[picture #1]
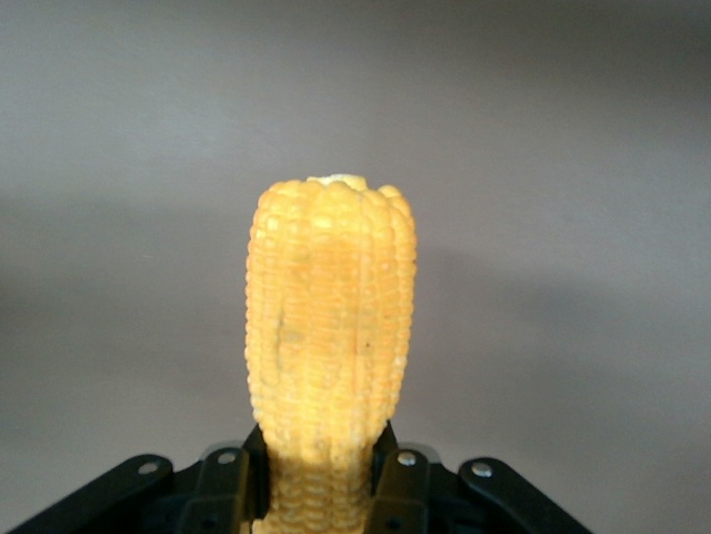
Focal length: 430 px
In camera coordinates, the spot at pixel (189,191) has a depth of 14.8 inches.
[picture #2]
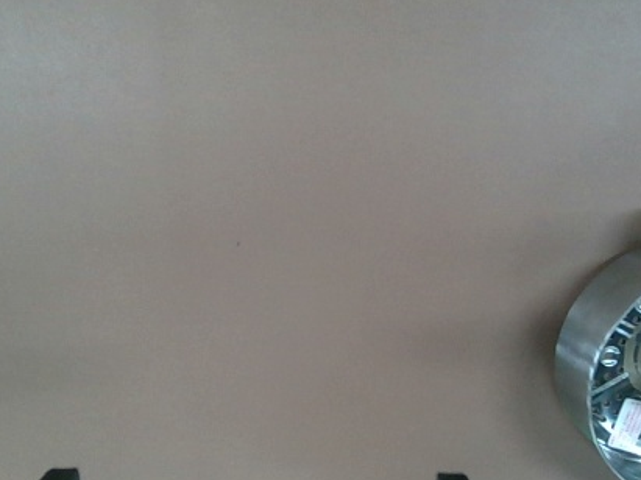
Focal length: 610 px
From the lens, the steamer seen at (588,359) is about 21.1 inches away.
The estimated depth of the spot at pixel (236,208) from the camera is 22.1 inches.
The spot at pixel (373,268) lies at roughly 22.7 inches from the camera.
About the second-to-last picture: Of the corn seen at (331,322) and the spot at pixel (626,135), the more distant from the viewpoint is the spot at pixel (626,135).
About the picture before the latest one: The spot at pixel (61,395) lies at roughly 16.3 inches from the camera.
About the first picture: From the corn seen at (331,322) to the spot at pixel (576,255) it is 12.4 inches.
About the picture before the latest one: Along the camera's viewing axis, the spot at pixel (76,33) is 14.1 inches out.
